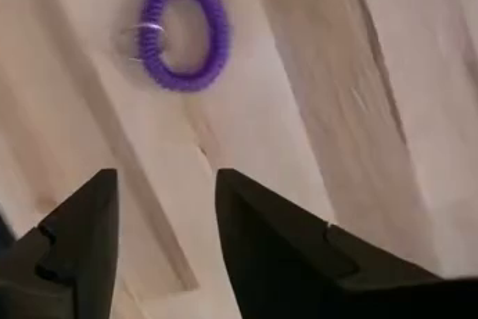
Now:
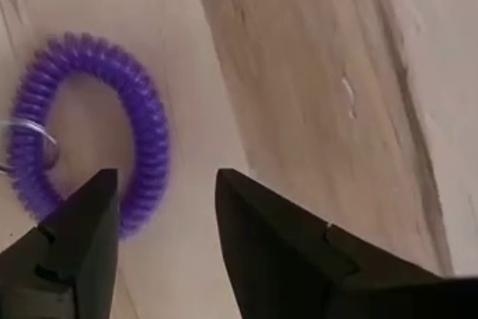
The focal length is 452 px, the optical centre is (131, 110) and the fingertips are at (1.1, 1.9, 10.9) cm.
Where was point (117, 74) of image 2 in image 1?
out of view
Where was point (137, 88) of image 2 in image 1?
[211, 1]
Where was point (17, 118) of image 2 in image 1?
[142, 22]
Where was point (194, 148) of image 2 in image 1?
[243, 36]
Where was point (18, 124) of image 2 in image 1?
[143, 25]
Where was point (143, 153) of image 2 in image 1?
[214, 40]
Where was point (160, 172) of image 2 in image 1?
[225, 50]
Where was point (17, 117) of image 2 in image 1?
[142, 22]
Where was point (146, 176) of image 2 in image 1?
[217, 53]
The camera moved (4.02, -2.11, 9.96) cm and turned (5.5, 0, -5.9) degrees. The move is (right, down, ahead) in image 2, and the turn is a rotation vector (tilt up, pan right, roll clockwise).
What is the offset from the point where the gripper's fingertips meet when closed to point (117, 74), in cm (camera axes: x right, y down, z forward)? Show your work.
Match in image 1: out of view, so can't triangulate
Estimated depth ≈ 11.6 cm
Right of the camera = (x - centre x) · depth / focal length = (117 - 131) · 11.6 / 452 = -0.4 cm
Down from the camera = (y - centre y) · depth / focal length = (74 - 110) · 11.6 / 452 = -0.9 cm
From the fingertips = (right, down, depth) - fingertips = (-0.4, -0.9, 11.6) - (1.1, 1.9, 10.9) = (-1.5, -2.8, 0.7) cm
Is that point where the fingertips would close? no
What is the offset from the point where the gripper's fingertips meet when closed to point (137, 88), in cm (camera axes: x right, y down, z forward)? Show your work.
Match in image 1: (211, 1)
Lens distortion: small
With the camera's turn undone = (211, 1) rotated by (-5.5, 0, 5.9) degrees = (218, 55)
Parallax in x = 218 - 137 = 81 px
Pixels from centre = 218 - 131 = 87 px
Depth = (focal length · move right - pixels from centre · move ahead) / parallax = (452 · 4.02 - 87 · 9.96) / 81 = (1817.04 - 866.52) / 81 = 950.52 / 81 = 11.7 cm
Right of the camera = (x - centre x) · depth / focal length = (137 - 131) · 11.7 / 452 = 0.2 cm
Down from the camera = (y - centre y) · depth / focal length = (88 - 110) · 11.7 / 452 = -0.6 cm
From the fingertips = (right, down, depth) - fingertips = (0.2, -0.6, 11.7) - (1.1, 1.9, 10.9) = (-0.9, -2.5, 0.8) cm
Is that point where the fingertips would close? no
